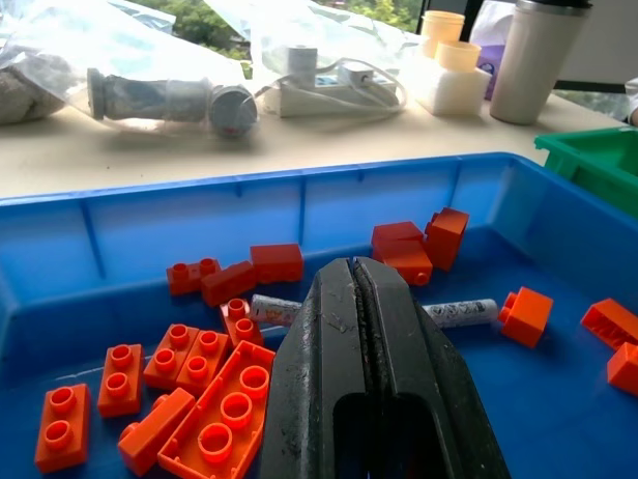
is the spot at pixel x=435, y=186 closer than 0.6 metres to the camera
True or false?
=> True.
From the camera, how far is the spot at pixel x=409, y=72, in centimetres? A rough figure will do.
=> 53 centimetres.
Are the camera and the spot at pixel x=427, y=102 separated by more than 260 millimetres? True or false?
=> True.
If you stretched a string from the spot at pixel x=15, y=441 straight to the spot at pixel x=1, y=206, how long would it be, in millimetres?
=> 100 millimetres.
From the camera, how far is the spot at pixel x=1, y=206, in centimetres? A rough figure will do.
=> 18 centimetres.
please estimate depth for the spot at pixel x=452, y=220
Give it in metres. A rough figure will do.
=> 0.26 metres.
